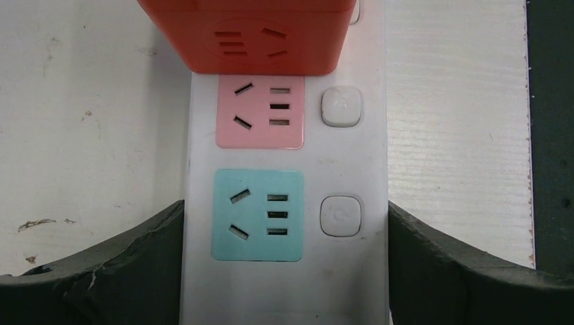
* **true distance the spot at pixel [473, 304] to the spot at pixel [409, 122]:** 10.7 cm
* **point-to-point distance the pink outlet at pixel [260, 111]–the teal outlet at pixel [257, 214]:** 3.9 cm
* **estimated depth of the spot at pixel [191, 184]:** 12.5 cm
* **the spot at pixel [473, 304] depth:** 6.8 cm
